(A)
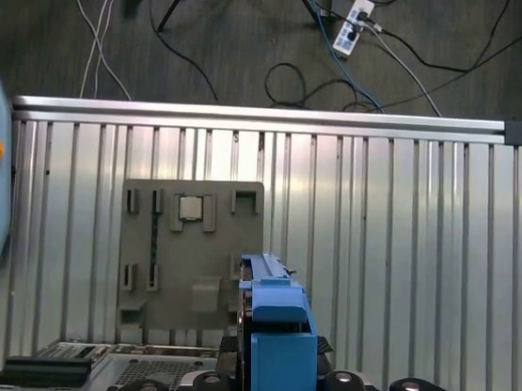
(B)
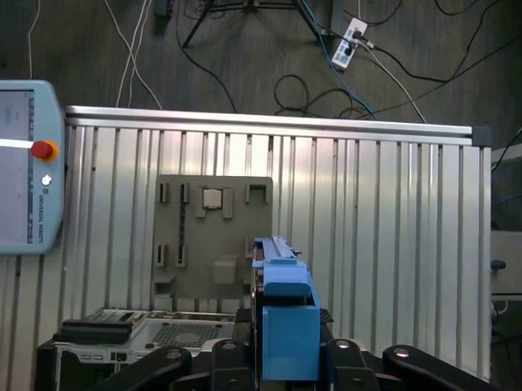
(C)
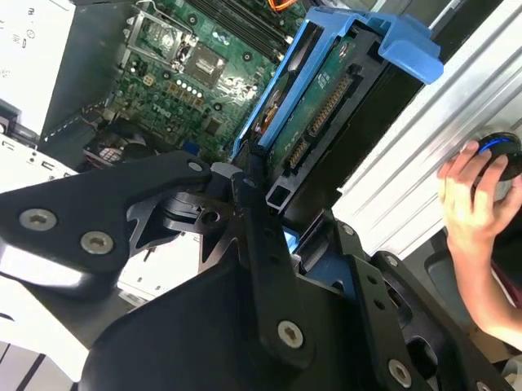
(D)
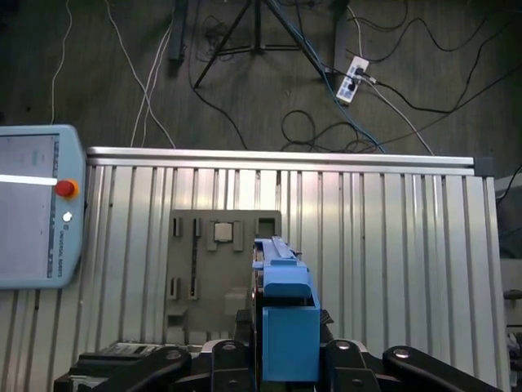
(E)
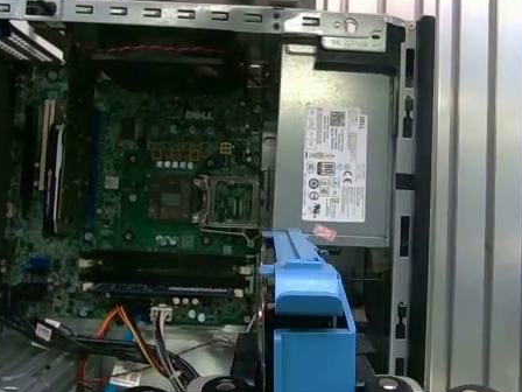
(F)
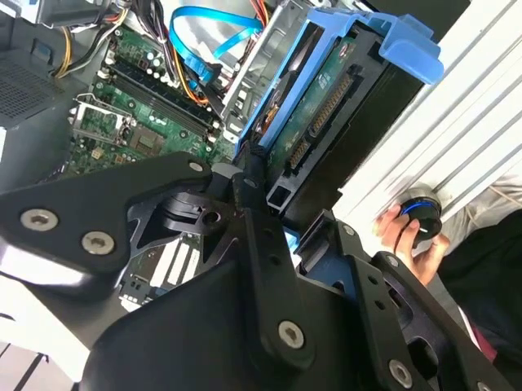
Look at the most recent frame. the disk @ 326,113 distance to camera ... 12.0 cm
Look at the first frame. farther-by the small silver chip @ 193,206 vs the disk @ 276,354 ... 42.0 cm
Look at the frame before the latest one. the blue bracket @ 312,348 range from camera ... 11.9 cm
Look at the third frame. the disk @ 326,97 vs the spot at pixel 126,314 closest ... The spot at pixel 126,314
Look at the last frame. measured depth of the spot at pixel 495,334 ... 71.2 cm
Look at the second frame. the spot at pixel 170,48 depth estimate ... 144.7 cm
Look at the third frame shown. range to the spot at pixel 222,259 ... 9.4 cm
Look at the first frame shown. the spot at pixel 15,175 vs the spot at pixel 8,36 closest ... The spot at pixel 15,175
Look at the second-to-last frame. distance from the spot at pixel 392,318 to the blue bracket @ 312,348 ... 20.0 cm
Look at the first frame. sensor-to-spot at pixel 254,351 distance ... 11.5 cm
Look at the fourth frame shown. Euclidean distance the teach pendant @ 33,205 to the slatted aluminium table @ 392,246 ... 66.2 cm
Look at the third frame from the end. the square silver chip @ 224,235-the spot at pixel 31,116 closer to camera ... The square silver chip @ 224,235
